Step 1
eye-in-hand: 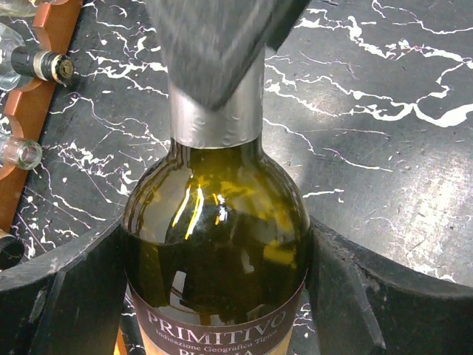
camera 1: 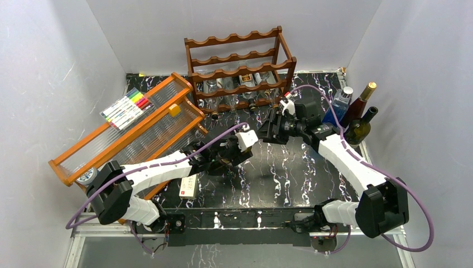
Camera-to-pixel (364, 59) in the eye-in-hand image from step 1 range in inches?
about 10.6 in
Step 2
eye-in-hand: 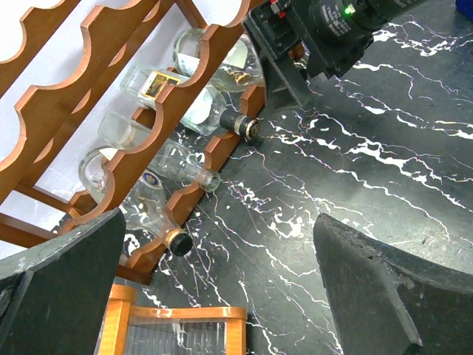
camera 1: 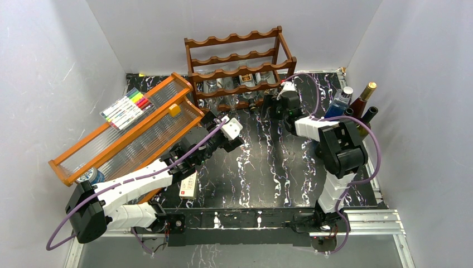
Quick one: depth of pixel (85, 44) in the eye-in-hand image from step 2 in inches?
about 11.4 in
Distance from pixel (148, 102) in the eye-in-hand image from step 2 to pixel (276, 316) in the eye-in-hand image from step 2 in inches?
about 14.9 in
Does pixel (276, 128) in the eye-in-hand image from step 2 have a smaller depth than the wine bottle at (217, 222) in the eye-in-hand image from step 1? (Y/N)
N
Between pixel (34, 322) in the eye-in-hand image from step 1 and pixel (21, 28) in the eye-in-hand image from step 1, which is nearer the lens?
pixel (34, 322) in the eye-in-hand image from step 1
